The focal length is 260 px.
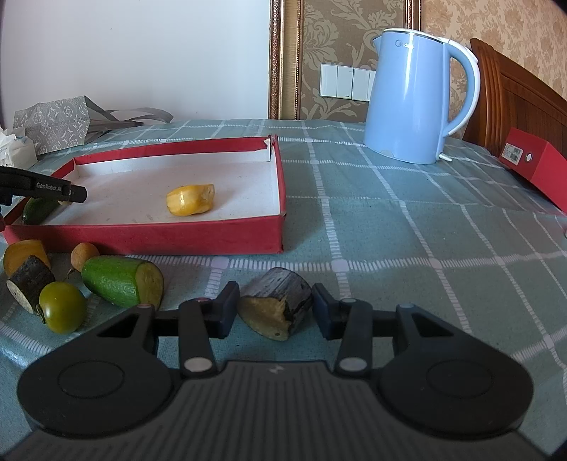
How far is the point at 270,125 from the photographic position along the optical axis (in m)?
0.55

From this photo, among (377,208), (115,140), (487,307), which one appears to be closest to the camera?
(487,307)

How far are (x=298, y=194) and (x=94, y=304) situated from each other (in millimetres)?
228

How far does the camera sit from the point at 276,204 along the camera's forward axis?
0.830 feet

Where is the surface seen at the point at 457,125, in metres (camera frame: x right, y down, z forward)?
(0.313, -0.170, 0.352)

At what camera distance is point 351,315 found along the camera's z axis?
8.6 cm

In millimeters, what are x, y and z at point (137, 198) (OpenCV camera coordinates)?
(-157, -30, 272)

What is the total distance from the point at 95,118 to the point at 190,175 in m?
0.41

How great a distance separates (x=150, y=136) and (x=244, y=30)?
0.43 metres

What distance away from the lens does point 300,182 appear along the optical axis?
318mm

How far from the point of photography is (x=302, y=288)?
132 mm

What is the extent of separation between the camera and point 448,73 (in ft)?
1.05

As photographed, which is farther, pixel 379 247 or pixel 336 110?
pixel 336 110

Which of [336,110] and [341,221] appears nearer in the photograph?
[341,221]

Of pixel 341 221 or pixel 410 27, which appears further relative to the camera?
pixel 410 27

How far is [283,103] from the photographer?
2.115 ft

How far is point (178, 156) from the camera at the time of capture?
339 millimetres

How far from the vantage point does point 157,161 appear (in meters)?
0.34

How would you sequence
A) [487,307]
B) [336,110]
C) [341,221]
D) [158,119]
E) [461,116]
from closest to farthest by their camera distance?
1. [487,307]
2. [341,221]
3. [461,116]
4. [158,119]
5. [336,110]

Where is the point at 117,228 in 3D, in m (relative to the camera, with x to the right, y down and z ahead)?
(-0.119, 0.003, 0.175)

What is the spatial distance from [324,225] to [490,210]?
255mm

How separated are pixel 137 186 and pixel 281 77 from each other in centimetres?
49.0

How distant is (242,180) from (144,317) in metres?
0.24
